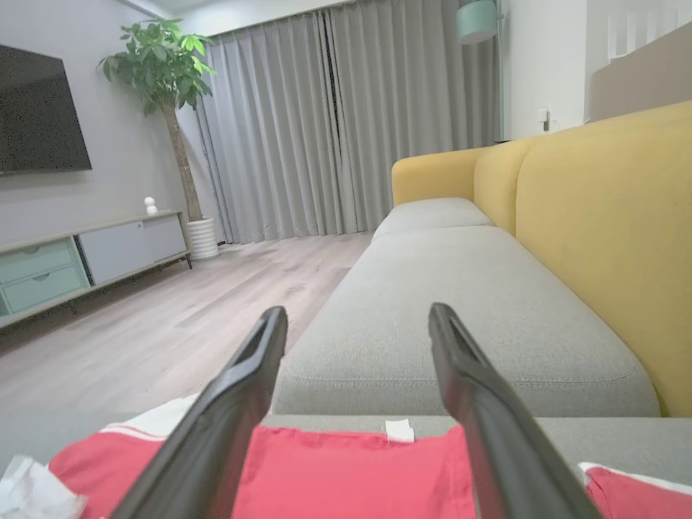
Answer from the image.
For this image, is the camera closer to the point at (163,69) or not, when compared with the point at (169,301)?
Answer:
nope
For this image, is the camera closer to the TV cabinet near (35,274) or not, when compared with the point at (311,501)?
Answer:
nope
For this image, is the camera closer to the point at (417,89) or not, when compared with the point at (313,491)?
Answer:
nope
